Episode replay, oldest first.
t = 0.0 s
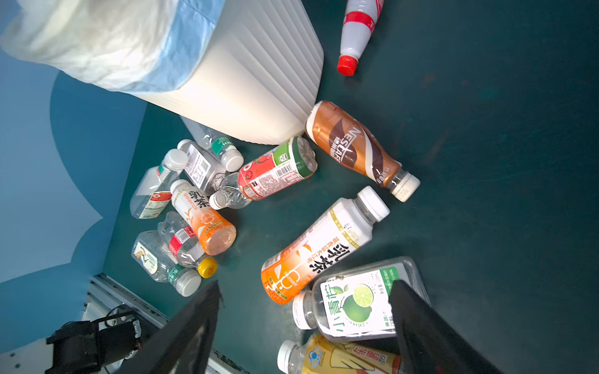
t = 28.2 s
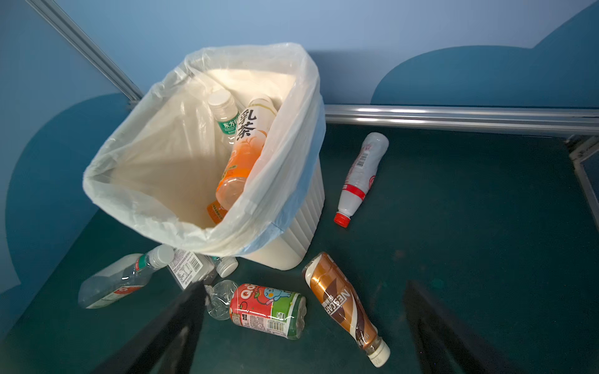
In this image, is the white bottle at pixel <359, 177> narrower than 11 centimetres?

yep

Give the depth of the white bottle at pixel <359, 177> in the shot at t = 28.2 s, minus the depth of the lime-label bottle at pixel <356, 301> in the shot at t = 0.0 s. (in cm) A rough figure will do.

20

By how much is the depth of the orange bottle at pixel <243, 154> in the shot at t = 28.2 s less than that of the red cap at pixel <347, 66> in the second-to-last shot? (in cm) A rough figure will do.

10

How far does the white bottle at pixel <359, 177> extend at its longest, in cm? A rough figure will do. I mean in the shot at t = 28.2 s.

21

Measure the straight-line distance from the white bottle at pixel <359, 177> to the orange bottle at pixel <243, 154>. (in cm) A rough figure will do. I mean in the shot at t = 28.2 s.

28

